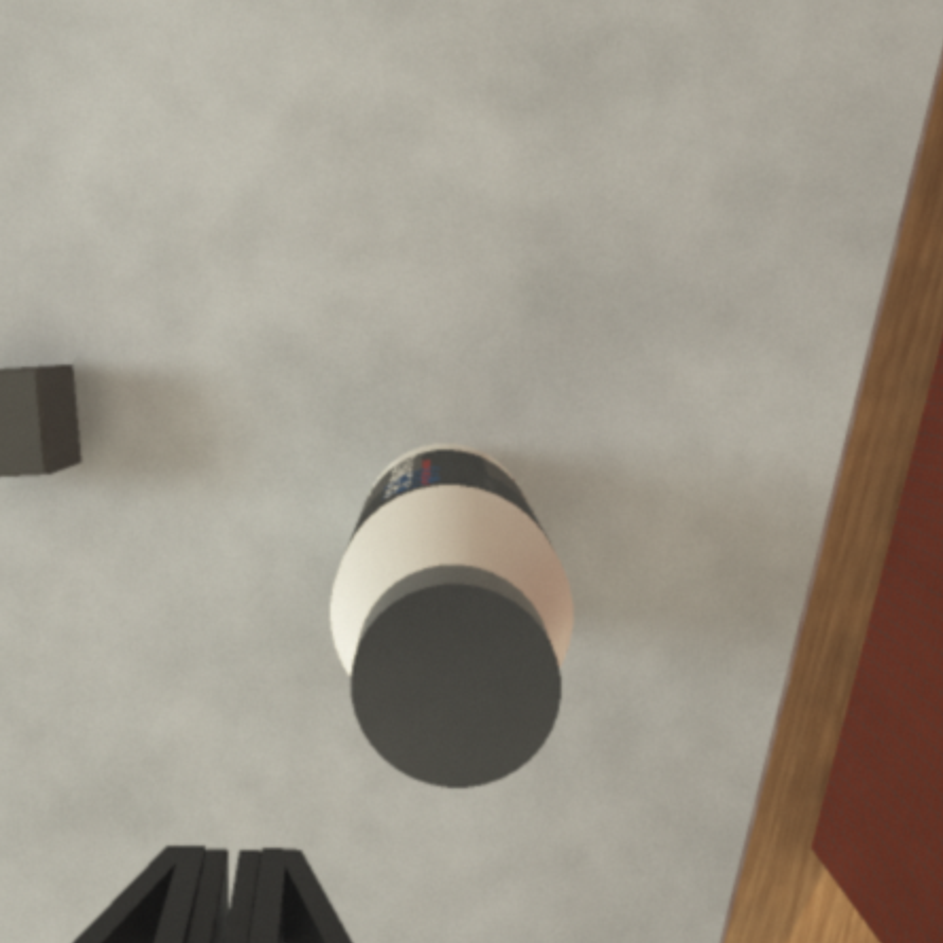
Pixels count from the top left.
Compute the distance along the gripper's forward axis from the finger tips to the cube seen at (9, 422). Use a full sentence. The along-axis distance from the fingertips to the cube seen at (9, 422) works out to 0.157 meters.
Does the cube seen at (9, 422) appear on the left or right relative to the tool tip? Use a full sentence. To bring the tool in line with the cube seen at (9, 422), nudge it left.
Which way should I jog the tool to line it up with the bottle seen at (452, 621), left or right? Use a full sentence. For alignment with the bottle seen at (452, 621), the direction of travel is right.
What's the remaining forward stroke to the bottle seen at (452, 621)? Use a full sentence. Only counting the approach direction, the bottle seen at (452, 621) is forward of the fingertip plane by 0.044 meters.
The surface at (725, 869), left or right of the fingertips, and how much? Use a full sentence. Lining my fingers up with the surface at (725, 869) takes a sideways move of 0.112 meters to the right.
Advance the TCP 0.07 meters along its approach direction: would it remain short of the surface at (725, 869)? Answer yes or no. Yes
